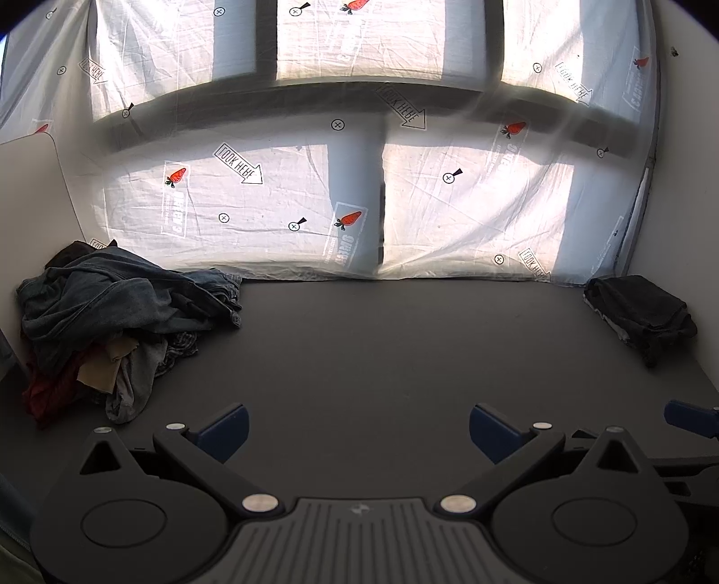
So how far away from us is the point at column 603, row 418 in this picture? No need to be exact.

The depth is 18 in.

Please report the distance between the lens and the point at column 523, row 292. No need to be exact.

Its depth is about 33 in.

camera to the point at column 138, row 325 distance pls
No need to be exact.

I'd estimate 21 in.

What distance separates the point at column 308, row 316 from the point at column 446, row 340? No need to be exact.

Roughly 12 in.

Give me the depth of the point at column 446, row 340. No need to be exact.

The point at column 446, row 340 sits about 26 in away.

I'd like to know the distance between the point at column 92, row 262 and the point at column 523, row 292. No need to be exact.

Close to 42 in.

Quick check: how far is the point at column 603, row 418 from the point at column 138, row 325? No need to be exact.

Roughly 34 in in a straight line.

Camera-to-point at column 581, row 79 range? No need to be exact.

I'd say 22 in.

